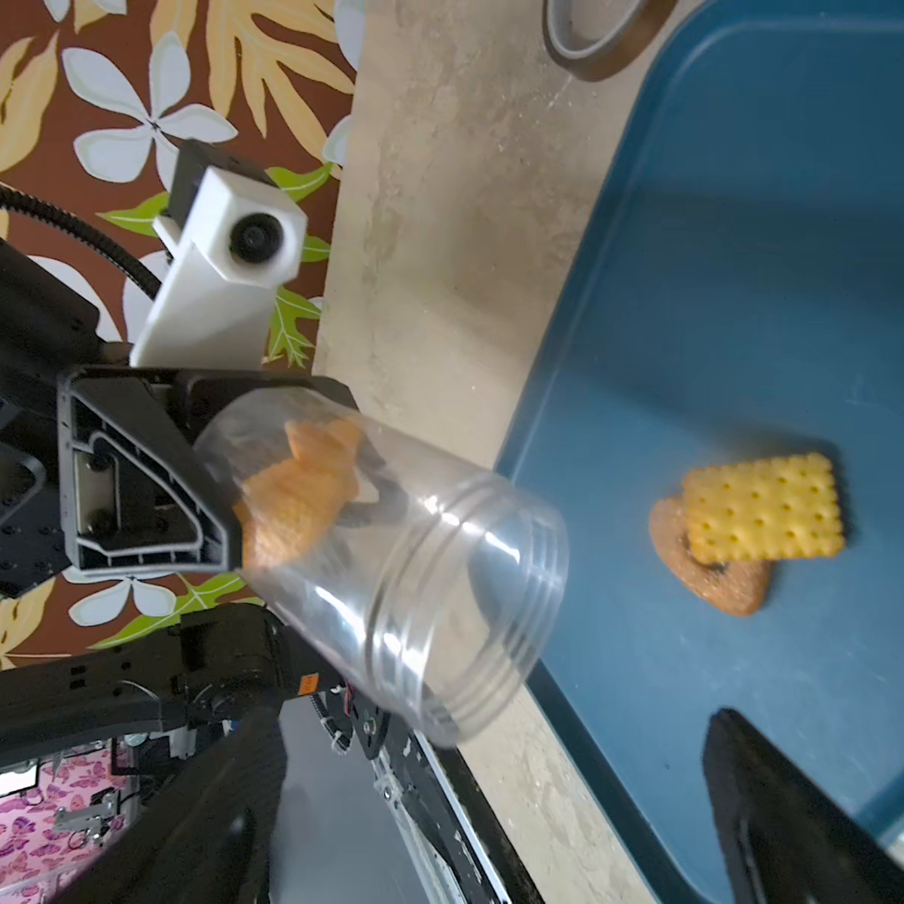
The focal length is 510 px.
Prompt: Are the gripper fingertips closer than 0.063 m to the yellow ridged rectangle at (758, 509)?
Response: no

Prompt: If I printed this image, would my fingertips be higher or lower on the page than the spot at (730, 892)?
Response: higher

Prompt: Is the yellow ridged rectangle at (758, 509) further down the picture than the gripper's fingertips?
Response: no

